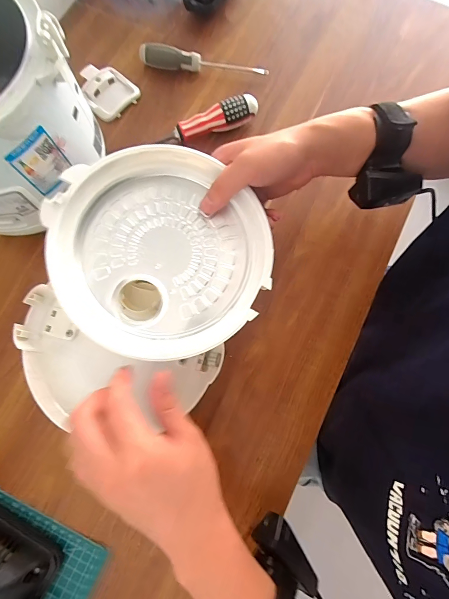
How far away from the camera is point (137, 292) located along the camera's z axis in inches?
14.51

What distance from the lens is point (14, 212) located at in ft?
1.142

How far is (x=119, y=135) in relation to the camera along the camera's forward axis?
1.556 ft

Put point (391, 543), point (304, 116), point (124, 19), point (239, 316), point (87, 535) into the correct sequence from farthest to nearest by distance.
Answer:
1. point (124, 19)
2. point (304, 116)
3. point (87, 535)
4. point (239, 316)
5. point (391, 543)

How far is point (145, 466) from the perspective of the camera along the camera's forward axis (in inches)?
8.85

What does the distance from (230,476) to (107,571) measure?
0.524ft

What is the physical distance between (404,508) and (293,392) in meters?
0.186

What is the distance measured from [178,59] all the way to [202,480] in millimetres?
549

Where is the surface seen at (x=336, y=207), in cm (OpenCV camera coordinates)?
(15.2, -12.4, 43.8)

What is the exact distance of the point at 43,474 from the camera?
1.187 feet

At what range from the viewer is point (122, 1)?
1.696 feet

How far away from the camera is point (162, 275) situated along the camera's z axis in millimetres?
325

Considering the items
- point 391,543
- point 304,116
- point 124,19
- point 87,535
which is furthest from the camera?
point 124,19

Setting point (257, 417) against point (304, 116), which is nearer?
point (257, 417)

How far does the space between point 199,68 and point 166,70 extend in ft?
0.168

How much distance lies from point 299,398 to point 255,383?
0.054m

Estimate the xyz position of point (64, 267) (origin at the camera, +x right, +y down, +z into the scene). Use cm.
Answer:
(-14.6, -2.9, 29.4)

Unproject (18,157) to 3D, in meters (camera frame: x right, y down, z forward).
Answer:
(-0.190, -0.130, 0.296)

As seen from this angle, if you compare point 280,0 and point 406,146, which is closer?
point 406,146

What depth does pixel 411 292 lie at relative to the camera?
33.9cm

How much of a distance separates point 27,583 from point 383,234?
0.558 m

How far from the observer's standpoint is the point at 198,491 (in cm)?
23.3

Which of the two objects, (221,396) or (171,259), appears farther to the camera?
(221,396)
